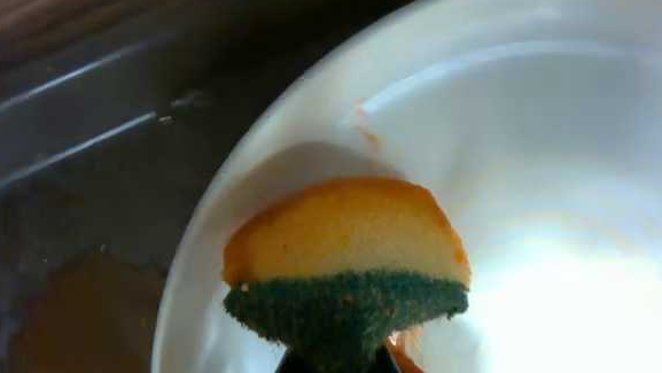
Q: Guess how far pixel (657, 35) is from the lens. No need to be exact.
A: ~9 cm
Q: Say the depth of pixel (573, 152). No need to be exact.
A: ~9 cm
Q: Looking at this photo, what's the depth of pixel (100, 30)? No need to be exact.
A: ~9 cm
Q: What's the depth to pixel (617, 80)? No need to be exact.
A: ~9 cm
Q: Need depth of pixel (225, 86) from the camera. No need to be exact.
A: ~9 cm
Q: Pixel (0, 124) — depth? No need to be exact.
A: ~9 cm
